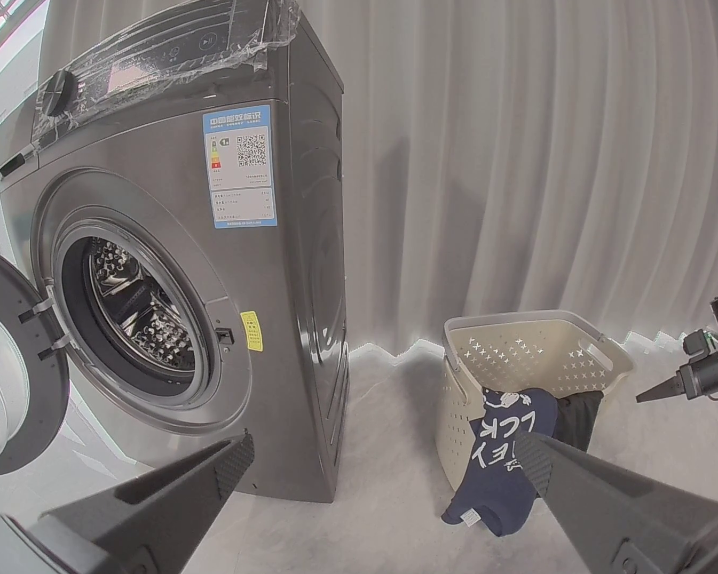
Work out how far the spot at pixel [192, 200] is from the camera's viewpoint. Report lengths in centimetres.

25.2

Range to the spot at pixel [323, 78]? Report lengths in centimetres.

34.4

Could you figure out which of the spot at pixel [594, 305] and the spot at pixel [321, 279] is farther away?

spot at pixel [594, 305]

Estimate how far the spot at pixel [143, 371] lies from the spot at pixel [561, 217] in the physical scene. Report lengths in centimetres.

121.5

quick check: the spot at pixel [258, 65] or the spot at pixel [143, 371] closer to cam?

spot at pixel [258, 65]

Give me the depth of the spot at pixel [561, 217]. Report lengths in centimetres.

77.6

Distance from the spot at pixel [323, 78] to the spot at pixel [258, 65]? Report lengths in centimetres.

19.5

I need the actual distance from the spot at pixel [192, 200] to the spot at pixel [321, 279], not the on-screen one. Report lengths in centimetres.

21.2

